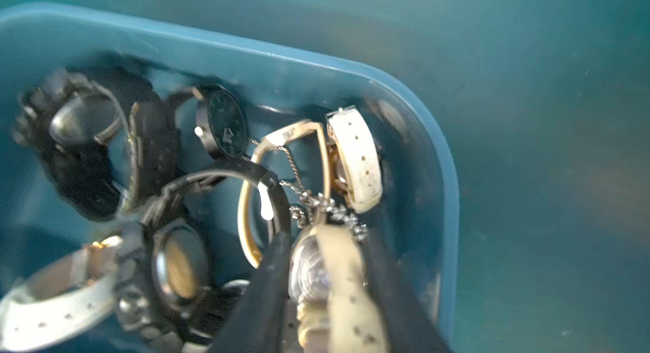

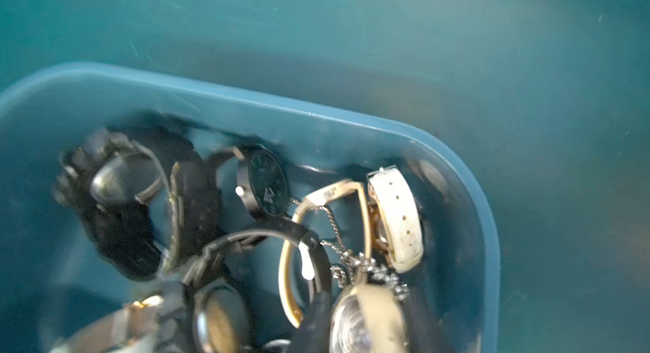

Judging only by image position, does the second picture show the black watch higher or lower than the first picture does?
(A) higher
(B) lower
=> (B) lower
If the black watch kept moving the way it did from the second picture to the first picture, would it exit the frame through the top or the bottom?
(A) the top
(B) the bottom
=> (A) the top
